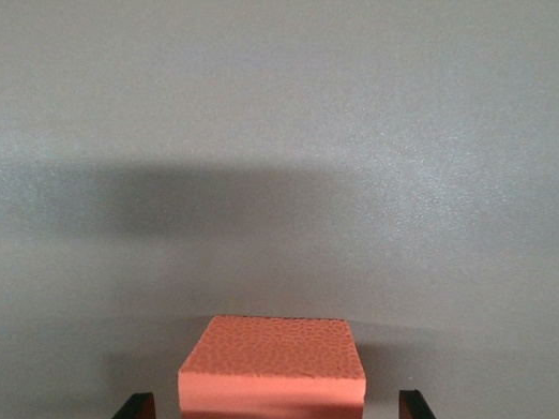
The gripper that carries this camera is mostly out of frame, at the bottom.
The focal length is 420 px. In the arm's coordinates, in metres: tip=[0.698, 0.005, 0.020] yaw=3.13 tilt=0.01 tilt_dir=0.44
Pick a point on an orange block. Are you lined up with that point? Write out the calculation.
Orange block: pixel (273, 387)
Going straight down, the gripper lands at: (278, 401)
Error right in the picture ≈ 0.001 m
Error up in the picture ≈ 0.020 m
Picture right, in the arm's axes = (cos(yaw), sin(yaw)) = (cos(3.13), sin(3.13)) = (-1.000, 0.012)
Picture up, in the arm's axes = (-sin(yaw), cos(yaw)) = (-0.012, -1.000)
Move = error right × picture right + error up × picture up = 0.001 × (-1.000, 0.012) + 0.020 × (-0.012, -1.000) = (-0.001, -0.020) m
New position = tip + move = (0.698, 0.005) + (-0.001, -0.020) = (0.697, -0.015) m
Length of the move = √((-0.001)² + (-0.020)²) = 0.02002 m
Lined up (within 0.02 m)? 0.02002 ≥ 0.02, so no
